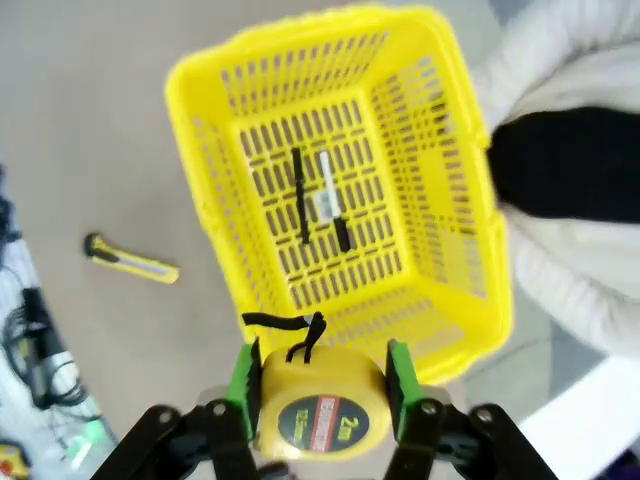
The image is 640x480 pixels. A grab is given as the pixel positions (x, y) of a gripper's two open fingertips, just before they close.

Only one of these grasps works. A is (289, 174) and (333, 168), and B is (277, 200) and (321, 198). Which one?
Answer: B

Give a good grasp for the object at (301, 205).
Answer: [[287, 198], [312, 195]]

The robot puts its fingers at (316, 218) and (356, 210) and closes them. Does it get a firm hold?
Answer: Yes

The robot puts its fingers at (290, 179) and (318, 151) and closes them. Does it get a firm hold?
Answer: No

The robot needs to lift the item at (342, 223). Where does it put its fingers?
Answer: [[320, 206], [345, 199]]

